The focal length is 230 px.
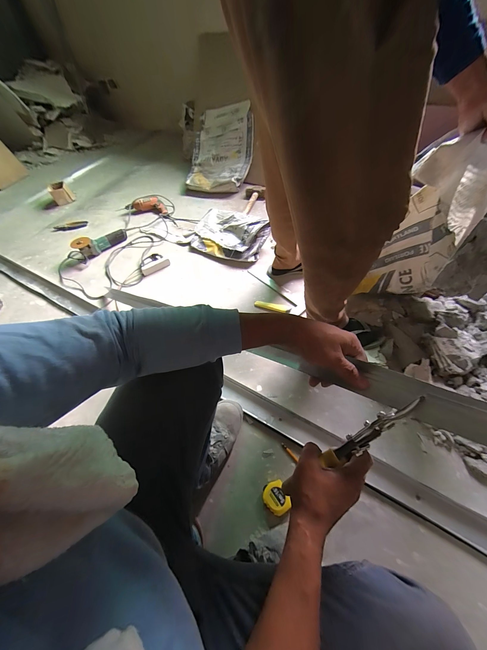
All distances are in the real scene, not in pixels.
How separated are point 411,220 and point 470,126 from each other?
22.4 centimetres

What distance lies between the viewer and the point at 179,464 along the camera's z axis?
0.358 meters

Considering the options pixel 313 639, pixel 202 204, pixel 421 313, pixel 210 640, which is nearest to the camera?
pixel 313 639

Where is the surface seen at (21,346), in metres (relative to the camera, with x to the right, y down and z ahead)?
(-0.214, 0.021, 0.225)

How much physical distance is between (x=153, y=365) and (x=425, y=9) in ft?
1.660

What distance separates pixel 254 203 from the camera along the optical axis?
55.93 inches

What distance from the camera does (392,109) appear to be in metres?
0.326

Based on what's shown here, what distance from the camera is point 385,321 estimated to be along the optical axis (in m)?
0.890

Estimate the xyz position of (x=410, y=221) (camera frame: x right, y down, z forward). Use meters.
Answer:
(0.507, -0.313, 0.708)

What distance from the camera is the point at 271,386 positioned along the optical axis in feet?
2.694

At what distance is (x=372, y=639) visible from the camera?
24.8 centimetres

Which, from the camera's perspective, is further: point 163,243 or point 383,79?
point 163,243

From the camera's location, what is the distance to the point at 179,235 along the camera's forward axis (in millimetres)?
1347

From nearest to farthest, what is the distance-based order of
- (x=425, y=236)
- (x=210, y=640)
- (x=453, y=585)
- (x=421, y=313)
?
1. (x=210, y=640)
2. (x=453, y=585)
3. (x=425, y=236)
4. (x=421, y=313)

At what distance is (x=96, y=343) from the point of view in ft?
0.918

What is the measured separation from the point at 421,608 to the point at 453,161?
80.6 cm

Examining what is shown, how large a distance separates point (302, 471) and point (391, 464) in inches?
20.37

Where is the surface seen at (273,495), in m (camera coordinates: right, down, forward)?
(0.080, 0.450, 0.617)

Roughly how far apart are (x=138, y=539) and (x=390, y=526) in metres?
0.643

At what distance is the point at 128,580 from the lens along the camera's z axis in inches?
9.48

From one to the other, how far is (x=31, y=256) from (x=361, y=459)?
1854 millimetres

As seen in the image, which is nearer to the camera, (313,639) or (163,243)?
(313,639)

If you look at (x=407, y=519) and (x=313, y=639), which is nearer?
(x=313, y=639)
